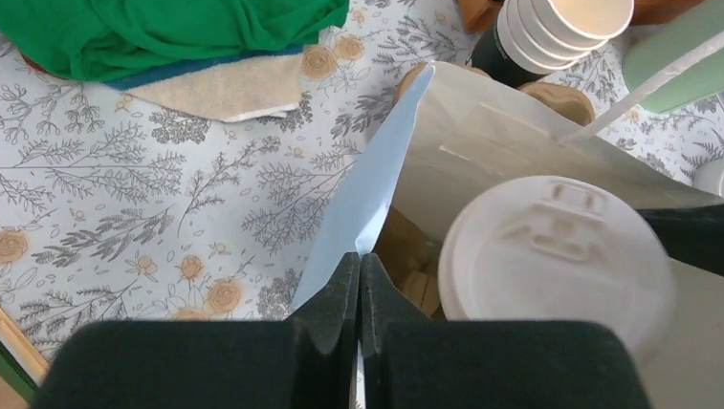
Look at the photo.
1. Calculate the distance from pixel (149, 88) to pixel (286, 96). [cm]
12.1 centimetres.
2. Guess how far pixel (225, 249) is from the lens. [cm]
37.8 centimetres.
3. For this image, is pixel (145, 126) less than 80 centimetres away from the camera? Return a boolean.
True
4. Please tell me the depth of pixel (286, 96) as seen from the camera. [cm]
38.9 centimetres.
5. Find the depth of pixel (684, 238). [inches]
6.3 inches.
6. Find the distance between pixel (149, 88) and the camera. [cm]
37.1 centimetres.
